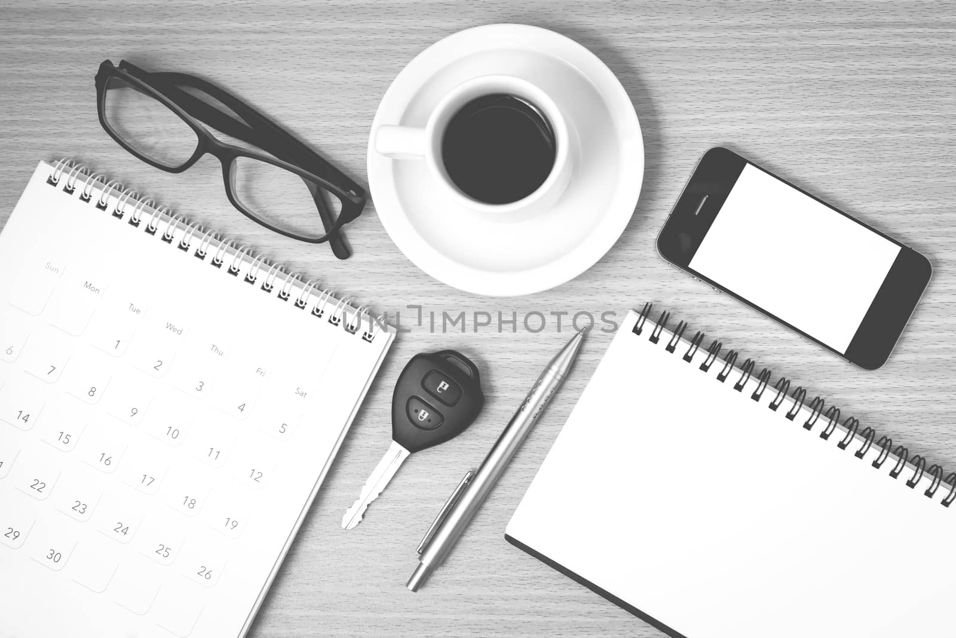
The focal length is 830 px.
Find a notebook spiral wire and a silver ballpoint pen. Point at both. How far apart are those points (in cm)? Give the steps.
Notebook spiral wire: pixel (213, 247), depth ≈ 38.4 cm
Silver ballpoint pen: pixel (490, 467), depth ≈ 36.7 cm
Gap in the image plane ≈ 16.2 cm
Depth gap = 38.4 - 36.7 = 1.7 cm
Distance = sqrt(gap in the image plane^2 + depth gap^2) = sqrt(16.2^2 + 1.7^2) = 16.3 cm
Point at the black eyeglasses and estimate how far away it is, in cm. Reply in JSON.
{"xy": [246, 173], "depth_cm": 38.9}
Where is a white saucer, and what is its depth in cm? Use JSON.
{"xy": [500, 236], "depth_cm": 35.4}
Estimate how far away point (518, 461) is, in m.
0.374
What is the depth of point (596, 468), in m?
0.366
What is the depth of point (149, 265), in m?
0.385
